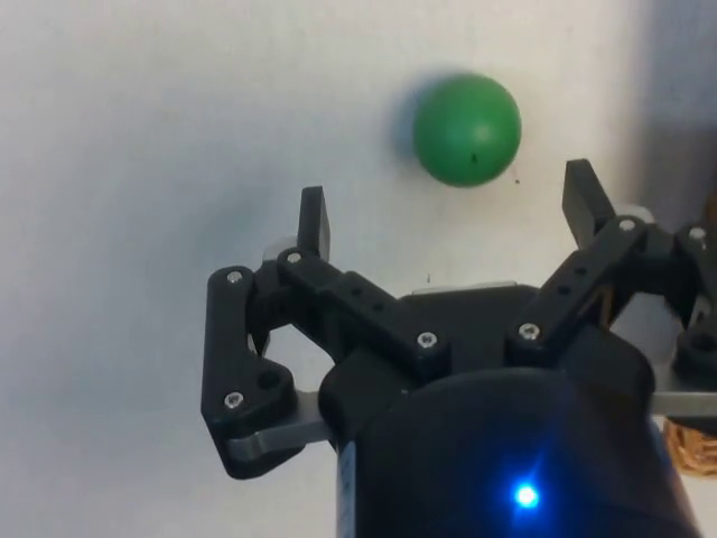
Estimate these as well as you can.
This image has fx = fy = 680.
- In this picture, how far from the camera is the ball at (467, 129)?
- 25.5 cm
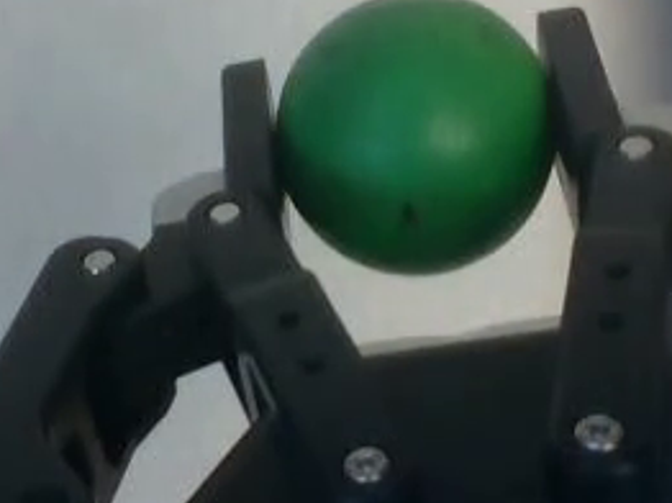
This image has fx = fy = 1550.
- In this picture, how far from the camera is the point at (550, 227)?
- 45.4 cm
